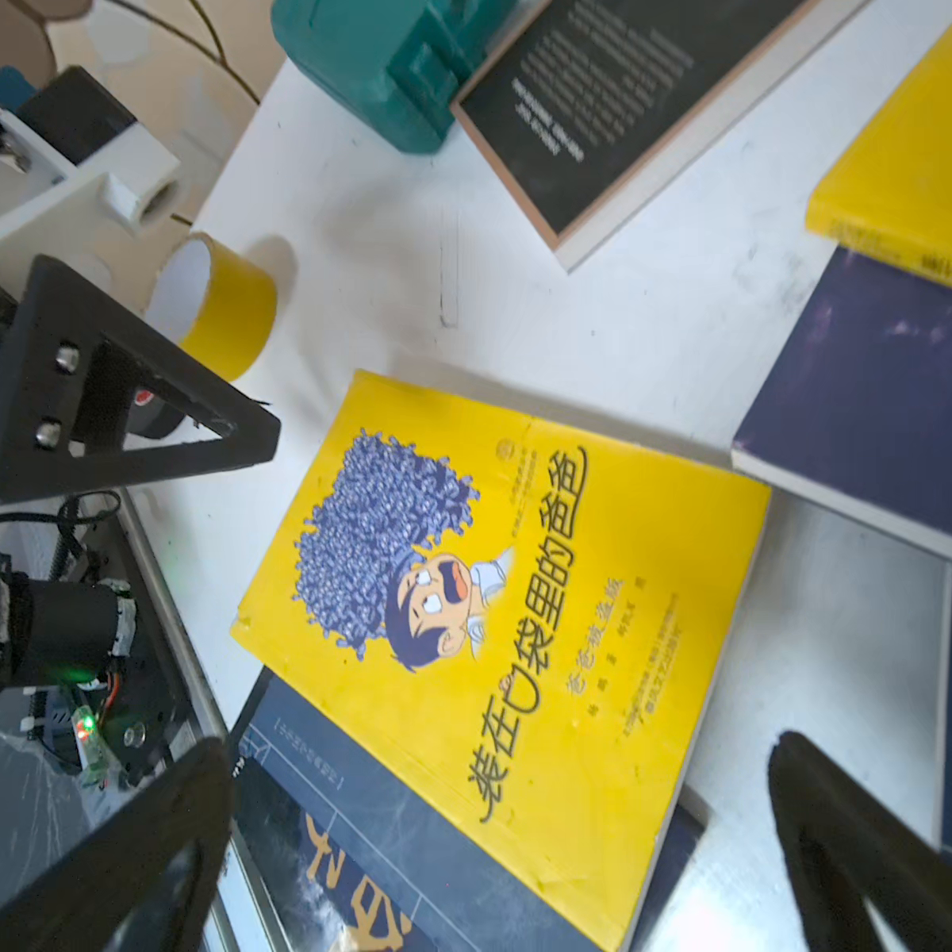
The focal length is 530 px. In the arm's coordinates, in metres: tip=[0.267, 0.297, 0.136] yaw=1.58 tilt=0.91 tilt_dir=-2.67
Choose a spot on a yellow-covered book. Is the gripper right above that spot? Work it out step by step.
Yellow-covered book: at (494, 593)
Where the gripper would land: (638, 720)
Offset right in the image ≈ -0.053 m
Offset up in the image ≈ 0.041 m
Image right, in the arm's axes = (cos(yaw), sin(yaw)) = (cos(1.58), sin(1.58)) = (-0.009, 1.000)
Image up, in the arm's axes = (-sin(yaw), cos(yaw)) = (-1.000, -0.009)
Move = offset right * image right + offset up * image up = -0.053 * (-0.009, 1.000) + 0.041 * (-1.000, -0.009) = (-0.041, -0.053) m
Target = tip + move = (0.267, 0.297) + (-0.041, -0.053) = (0.226, 0.244) m
Length of the move = sqrt((-0.041)^2 + (-0.053)^2) = 0.067 m
Lined up (within 0.02 m)? 0.067 >= 0.02, so no
